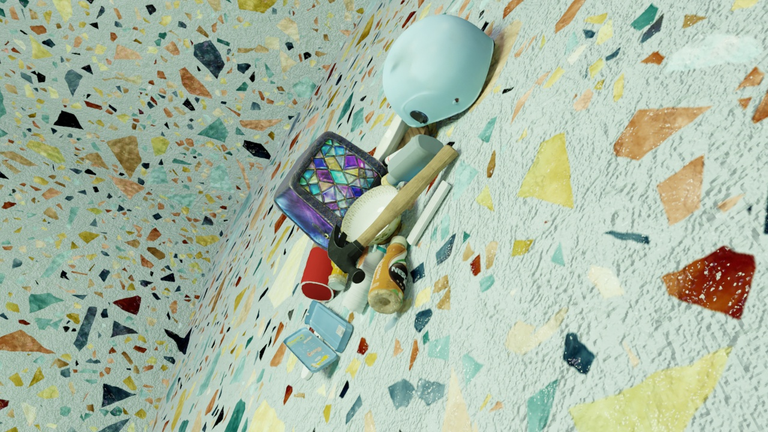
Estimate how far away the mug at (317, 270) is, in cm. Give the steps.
Endpoints: (315, 246), (319, 301)
Actual size ≈ 12.9 cm
Size in pixels = √((319 - 315)² + (301 - 246)²) = 55 px
Focal length ≈ 550 px
Depth = focal length × actual size / size in pixels = 550 × 12.9 / 55 = 129.0 cm
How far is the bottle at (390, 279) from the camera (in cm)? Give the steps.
Endpoints: (398, 235), (382, 313)
Actual size ≈ 14.1 cm
Size in pixels = √((398 - 382)² + (313 - 235)²) = 80 px
Depth = focal length × actual size / size in pixels = 550 × 14.1 / 80 = 96.9 cm
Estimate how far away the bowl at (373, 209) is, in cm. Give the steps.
Endpoints: (342, 219), (401, 219)
Actual size ≈ 11.8 cm
Size in pixels = 401 - 342 = 59 px
Depth = focal length × actual size / size in pixels = 550 × 11.8 / 59 = 110.0 cm
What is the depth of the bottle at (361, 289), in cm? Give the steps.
Endpoints: (375, 245), (351, 312)
Actual size ≈ 13.9 cm
Size in pixels = √((375 - 351)² + (312 - 245)²) = 71 px
Depth = focal length × actual size / size in pixels = 550 × 13.9 / 71 = 107.7 cm
